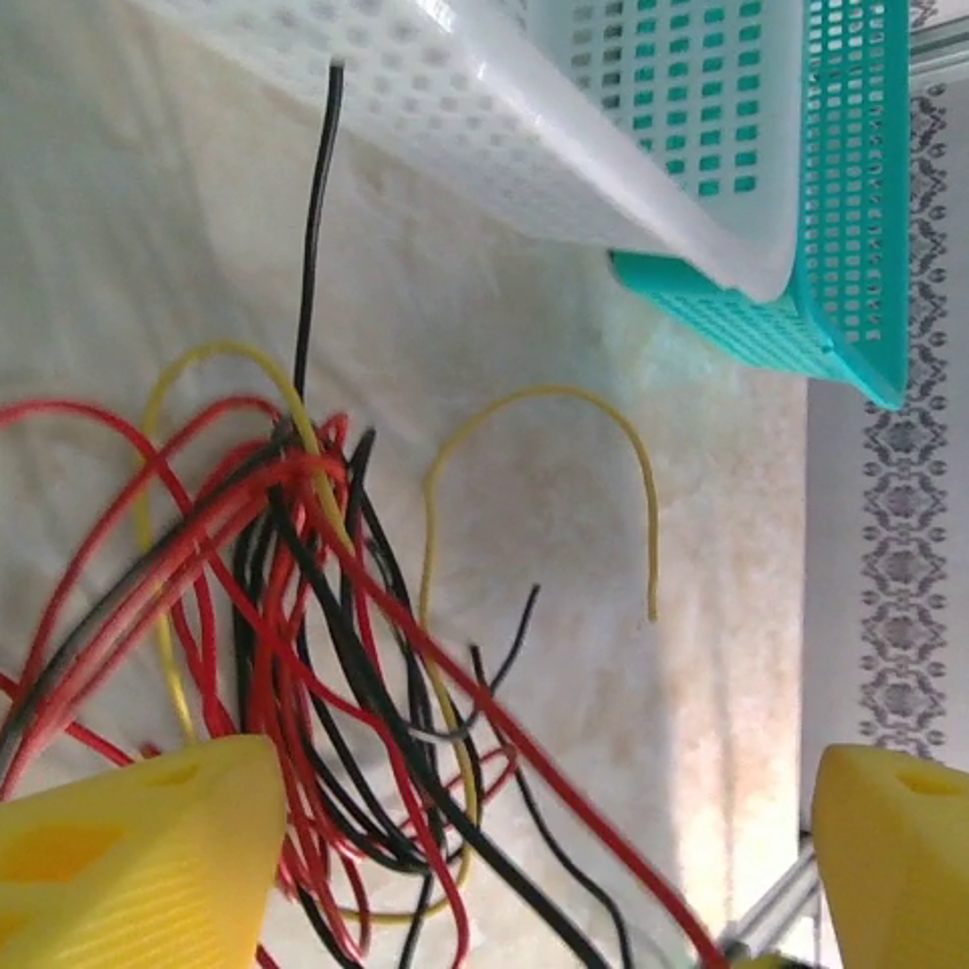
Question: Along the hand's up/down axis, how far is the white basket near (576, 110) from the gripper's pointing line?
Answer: up by 71 mm

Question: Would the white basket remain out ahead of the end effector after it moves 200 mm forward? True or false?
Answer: false

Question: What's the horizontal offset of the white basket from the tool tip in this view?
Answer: right by 6 mm

